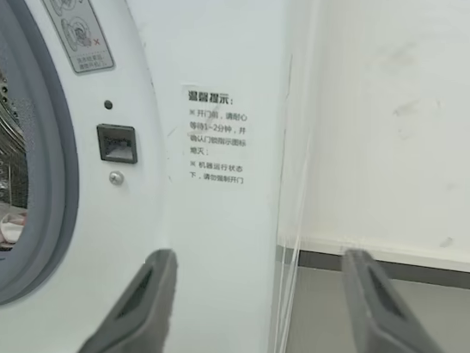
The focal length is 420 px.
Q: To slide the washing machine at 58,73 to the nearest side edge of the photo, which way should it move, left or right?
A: left
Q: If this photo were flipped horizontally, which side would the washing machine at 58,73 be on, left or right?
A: right
